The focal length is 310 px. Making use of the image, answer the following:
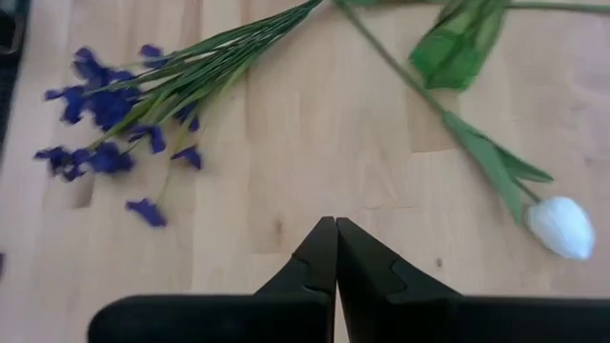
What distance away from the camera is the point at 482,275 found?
238 mm

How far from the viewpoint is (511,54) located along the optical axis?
27.7cm

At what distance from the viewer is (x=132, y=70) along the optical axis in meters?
0.295

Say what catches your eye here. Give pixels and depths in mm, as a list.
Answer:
- purple-blue flower (124, 95): 246 mm

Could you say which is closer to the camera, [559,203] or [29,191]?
[559,203]

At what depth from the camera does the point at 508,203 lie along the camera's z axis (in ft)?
0.786

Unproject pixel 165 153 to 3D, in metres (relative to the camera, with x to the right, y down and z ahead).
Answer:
(-0.127, -0.018, 0.274)

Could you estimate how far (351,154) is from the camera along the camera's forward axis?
26.5 cm

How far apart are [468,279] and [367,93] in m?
0.175

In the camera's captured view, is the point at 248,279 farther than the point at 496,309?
Yes

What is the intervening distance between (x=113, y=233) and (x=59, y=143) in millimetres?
105

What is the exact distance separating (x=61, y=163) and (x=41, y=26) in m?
0.179

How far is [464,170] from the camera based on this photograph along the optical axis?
0.257 meters

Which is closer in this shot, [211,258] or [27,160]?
[211,258]

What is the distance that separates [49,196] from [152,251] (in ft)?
0.366

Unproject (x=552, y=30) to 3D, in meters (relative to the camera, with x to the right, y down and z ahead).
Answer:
(0.227, -0.133, 0.280)

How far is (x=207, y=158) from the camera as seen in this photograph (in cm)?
27.1

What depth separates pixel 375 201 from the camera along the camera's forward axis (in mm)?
255
